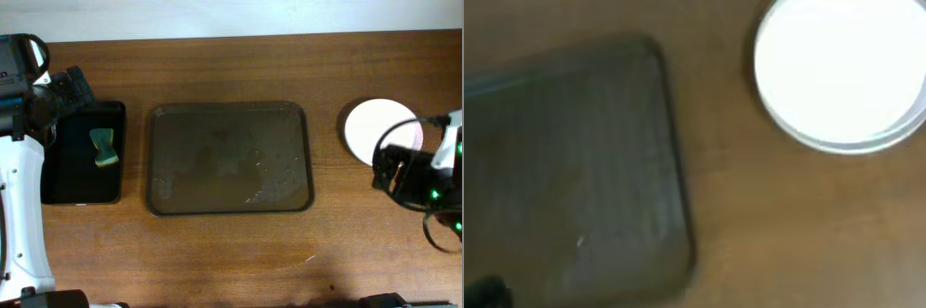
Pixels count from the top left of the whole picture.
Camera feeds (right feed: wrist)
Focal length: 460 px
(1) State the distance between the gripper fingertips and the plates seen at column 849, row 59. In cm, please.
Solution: The plates seen at column 849, row 59 sits 42.0 centimeters from the gripper's fingertips.
